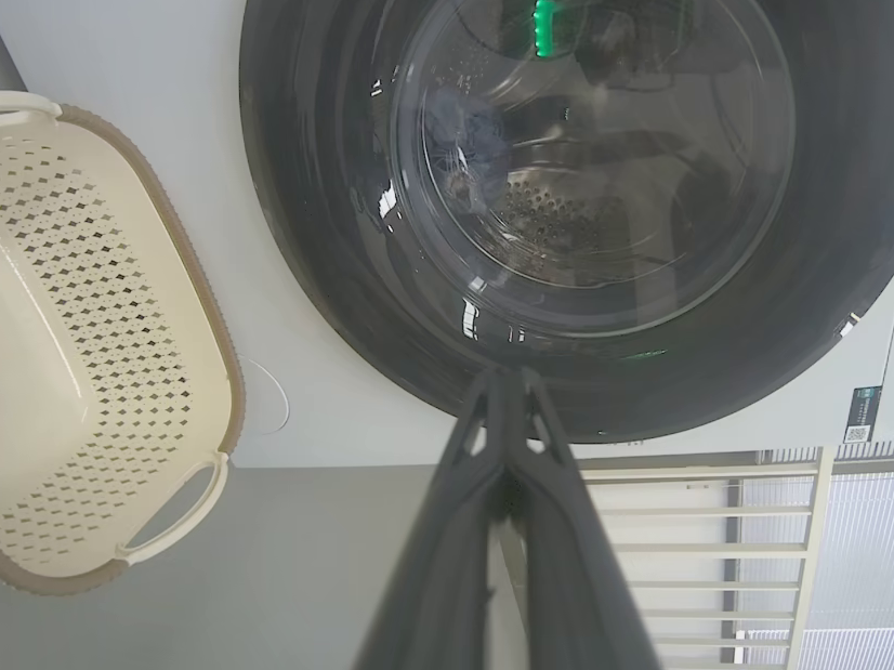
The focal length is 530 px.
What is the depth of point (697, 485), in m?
1.800
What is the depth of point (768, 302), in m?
0.408
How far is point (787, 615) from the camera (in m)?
2.013
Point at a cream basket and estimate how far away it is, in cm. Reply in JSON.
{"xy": [38, 386], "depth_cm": 43.5}
